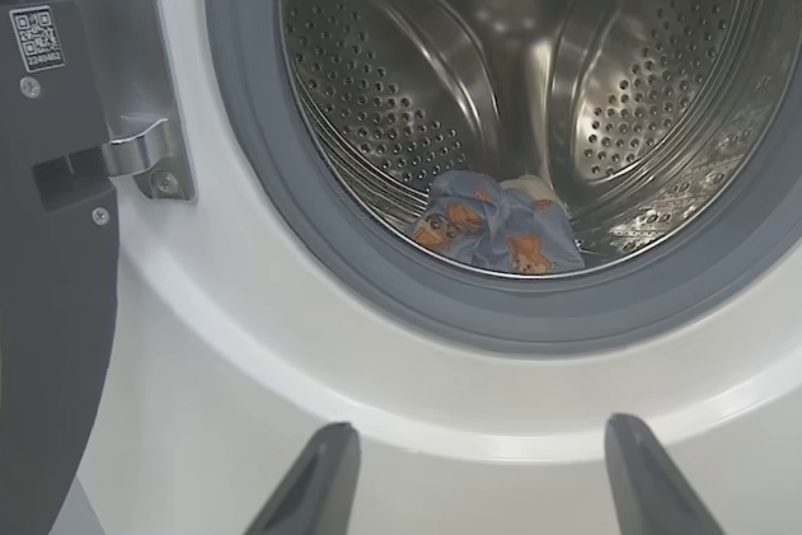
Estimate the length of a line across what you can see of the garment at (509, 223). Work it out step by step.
True size ~ 12.8 cm
Opposite edges: (421, 216), (570, 228)
Size in pixels = sqrt((570 - 421)**2 + (228 - 216)**2) = 149 px
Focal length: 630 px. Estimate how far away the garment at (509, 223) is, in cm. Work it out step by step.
Distance from the camera = focal length * true size / size in pixels = 630 * 12.8 / 149 = 54.1 cm
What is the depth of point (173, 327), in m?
0.353
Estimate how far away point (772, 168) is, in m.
0.378
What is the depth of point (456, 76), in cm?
65.9
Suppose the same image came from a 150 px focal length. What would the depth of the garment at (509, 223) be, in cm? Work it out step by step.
Distance from the camera = focal length * true size / size in pixels = 150 * 12.8 / 149 = 12.9 cm
